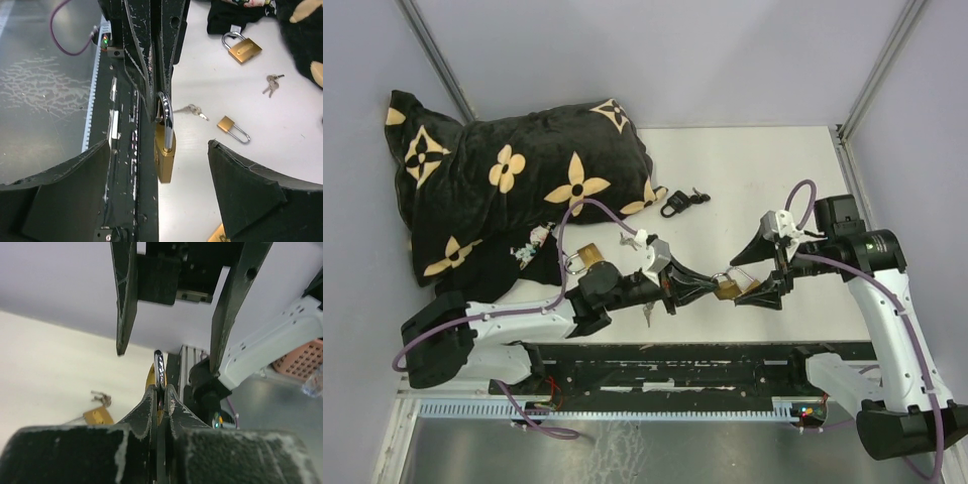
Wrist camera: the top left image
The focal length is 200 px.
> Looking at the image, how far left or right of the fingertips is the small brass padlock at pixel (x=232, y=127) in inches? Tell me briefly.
For the small brass padlock at pixel (x=232, y=127): 6.2 inches right.
